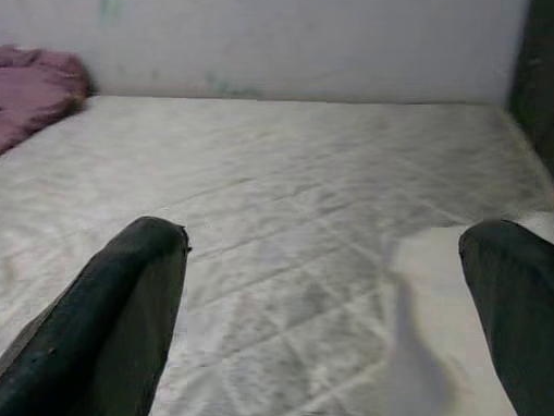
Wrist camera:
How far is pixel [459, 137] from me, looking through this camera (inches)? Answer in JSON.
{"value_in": 38.6}
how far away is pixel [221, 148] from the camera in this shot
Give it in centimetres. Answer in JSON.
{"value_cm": 101.7}
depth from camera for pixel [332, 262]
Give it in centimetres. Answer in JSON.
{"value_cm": 65.2}
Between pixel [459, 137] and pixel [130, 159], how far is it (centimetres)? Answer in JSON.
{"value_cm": 74.2}
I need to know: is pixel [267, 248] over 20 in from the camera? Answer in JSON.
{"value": true}
